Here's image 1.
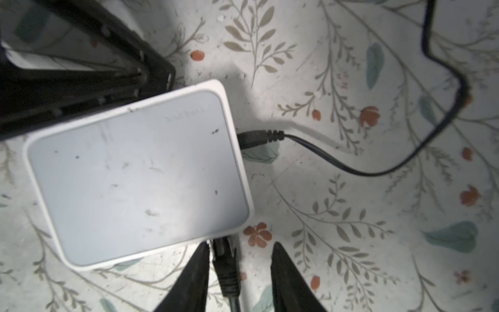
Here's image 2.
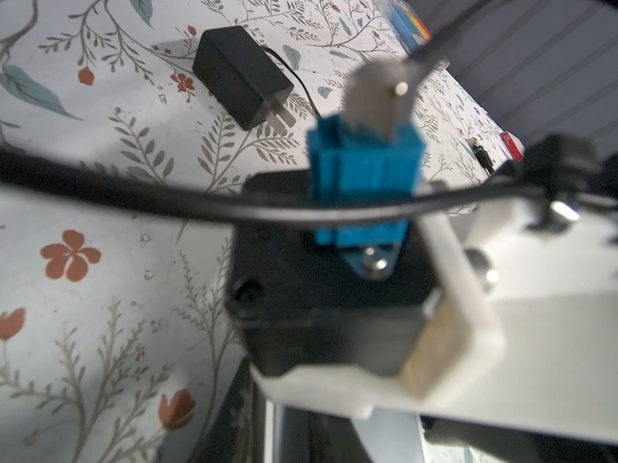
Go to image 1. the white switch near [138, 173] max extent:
10 centimeters
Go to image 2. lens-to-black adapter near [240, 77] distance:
16 centimeters
